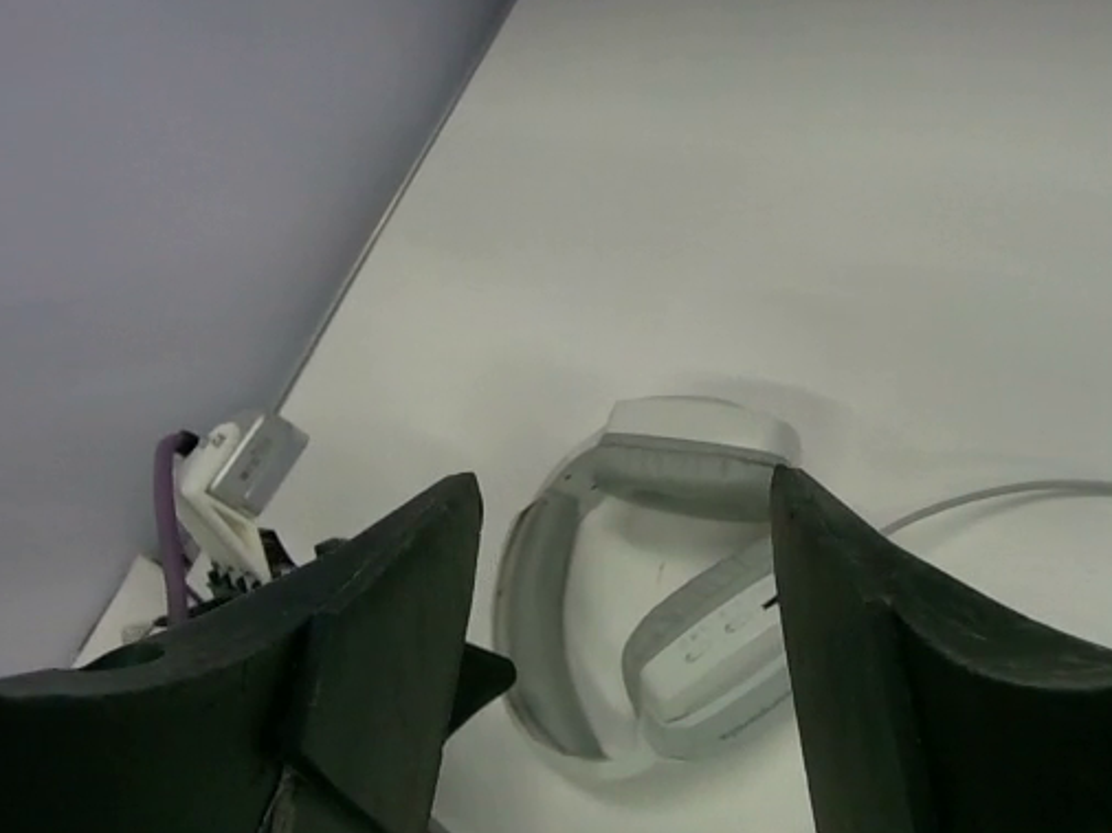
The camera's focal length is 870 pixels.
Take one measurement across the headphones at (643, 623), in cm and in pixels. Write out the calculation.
Actual size ≈ 19.8 cm
Endpoints: (638, 772), (651, 398)
Size in pixels = √((651 - 638)² + (772 - 398)²) = 374 px
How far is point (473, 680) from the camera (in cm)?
39.5
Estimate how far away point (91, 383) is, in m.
0.711
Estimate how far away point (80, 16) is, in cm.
64.1
